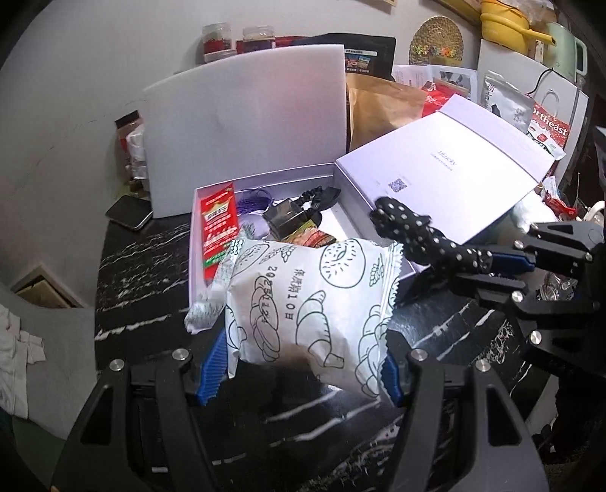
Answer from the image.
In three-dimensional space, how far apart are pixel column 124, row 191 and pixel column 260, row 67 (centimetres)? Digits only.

43

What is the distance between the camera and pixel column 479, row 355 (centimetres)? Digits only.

20

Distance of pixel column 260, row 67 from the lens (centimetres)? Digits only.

27

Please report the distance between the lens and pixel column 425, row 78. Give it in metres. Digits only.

0.39

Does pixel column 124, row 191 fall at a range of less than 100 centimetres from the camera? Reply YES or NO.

YES

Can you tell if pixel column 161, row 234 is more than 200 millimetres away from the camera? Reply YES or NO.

YES

